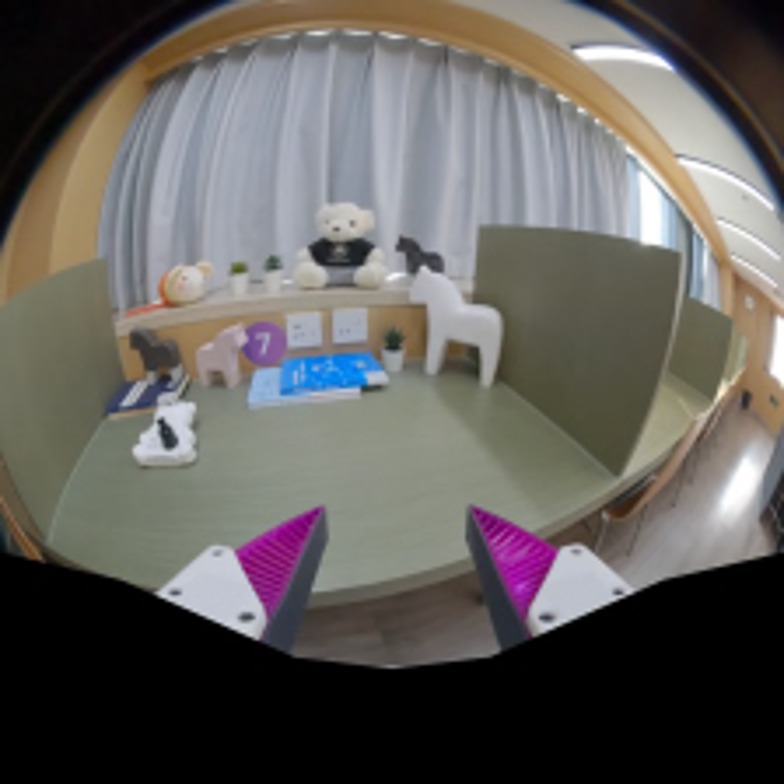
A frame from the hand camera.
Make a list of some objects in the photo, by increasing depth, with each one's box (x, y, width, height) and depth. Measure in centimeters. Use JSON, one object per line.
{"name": "white plush toy", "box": [133, 402, 63, 64], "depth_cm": 40.2}
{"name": "black horse figurine", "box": [130, 329, 52, 56], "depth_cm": 57.2}
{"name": "orange and white plush toy", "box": [126, 262, 88, 53], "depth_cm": 62.4}
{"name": "pink horse figurine", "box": [196, 326, 52, 62], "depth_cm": 62.5}
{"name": "white horse figurine", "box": [410, 266, 94, 122], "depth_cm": 68.8}
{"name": "blue book", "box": [280, 354, 108, 42], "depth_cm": 69.8}
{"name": "purple round sign", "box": [242, 322, 45, 42], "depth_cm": 71.8}
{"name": "small potted plant", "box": [262, 256, 22, 38], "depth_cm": 72.6}
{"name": "white wall socket", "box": [287, 312, 35, 38], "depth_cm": 73.0}
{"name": "small potted plant", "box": [231, 262, 17, 36], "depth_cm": 73.5}
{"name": "white plush toy", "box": [294, 203, 94, 87], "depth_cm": 75.0}
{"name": "white wall socket", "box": [332, 308, 36, 35], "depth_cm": 75.8}
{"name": "small potted plant", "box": [382, 326, 24, 45], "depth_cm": 75.8}
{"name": "black horse figurine", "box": [396, 238, 48, 38], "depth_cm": 80.6}

